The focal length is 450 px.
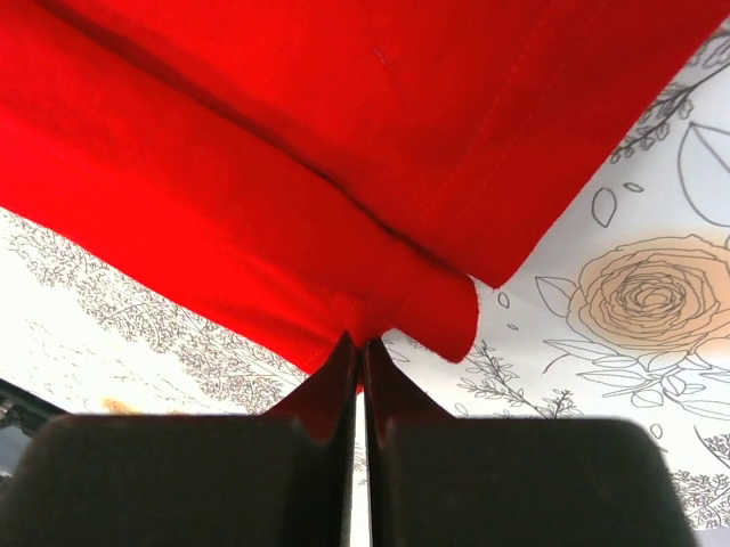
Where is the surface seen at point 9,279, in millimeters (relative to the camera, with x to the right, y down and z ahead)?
(-165, 1, 206)

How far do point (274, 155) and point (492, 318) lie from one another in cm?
7.5

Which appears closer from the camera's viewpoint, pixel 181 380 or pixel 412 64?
pixel 412 64

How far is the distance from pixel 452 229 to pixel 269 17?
0.197 ft

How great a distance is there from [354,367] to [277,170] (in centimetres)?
5.3

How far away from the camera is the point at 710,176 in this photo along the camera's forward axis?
0.278ft

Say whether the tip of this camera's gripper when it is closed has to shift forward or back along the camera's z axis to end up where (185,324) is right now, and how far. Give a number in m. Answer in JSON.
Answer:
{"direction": "forward", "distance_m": 0.036}

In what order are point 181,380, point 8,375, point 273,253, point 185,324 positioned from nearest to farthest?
1. point 273,253
2. point 185,324
3. point 181,380
4. point 8,375

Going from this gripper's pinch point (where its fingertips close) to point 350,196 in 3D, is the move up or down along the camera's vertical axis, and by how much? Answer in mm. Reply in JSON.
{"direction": "up", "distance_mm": 40}

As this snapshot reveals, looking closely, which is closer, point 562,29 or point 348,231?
point 562,29

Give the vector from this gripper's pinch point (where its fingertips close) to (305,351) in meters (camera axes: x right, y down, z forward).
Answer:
(-0.021, 0.008, 0.015)

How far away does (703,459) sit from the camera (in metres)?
0.145

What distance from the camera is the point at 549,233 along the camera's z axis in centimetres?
10.4

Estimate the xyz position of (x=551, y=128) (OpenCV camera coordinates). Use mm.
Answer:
(36, -29, 87)

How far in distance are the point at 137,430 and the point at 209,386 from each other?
20.3 cm

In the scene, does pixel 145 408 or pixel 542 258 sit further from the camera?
pixel 145 408

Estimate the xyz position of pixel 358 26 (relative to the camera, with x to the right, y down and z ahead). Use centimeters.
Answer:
(-0.1, -4.9, 8.6)

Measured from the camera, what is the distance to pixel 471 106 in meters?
0.090

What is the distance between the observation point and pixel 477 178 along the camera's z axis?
99 millimetres

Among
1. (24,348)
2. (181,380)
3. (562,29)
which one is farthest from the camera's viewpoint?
(24,348)

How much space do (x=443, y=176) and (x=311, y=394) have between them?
5.6 cm

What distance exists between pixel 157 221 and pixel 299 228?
0.053 metres

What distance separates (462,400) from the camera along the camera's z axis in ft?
0.535

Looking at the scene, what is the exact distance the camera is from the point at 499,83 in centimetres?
8.6

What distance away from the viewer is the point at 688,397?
0.127 m

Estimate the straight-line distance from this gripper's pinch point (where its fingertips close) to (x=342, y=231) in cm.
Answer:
4.5

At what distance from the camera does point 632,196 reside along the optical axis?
92mm
